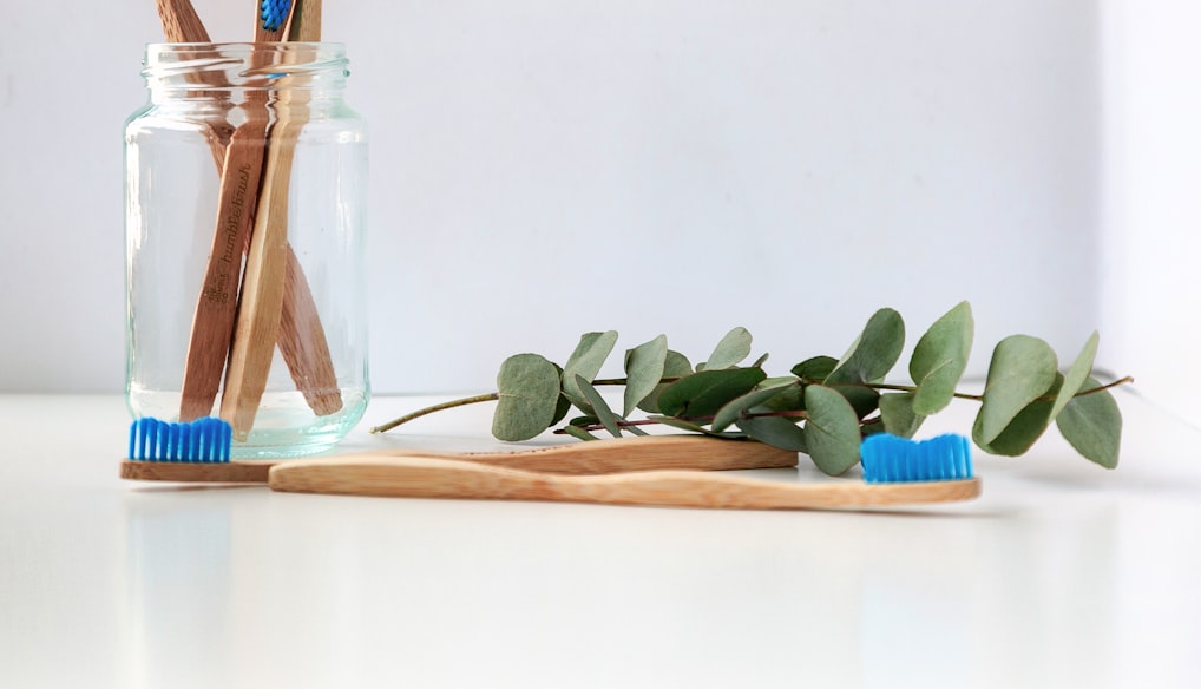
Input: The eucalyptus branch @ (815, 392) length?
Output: about 221 mm
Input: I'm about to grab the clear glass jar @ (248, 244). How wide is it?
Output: about 72 mm
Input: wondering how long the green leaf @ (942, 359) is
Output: about 34 mm
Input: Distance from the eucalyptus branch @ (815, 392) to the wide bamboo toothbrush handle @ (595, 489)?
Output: about 72 mm
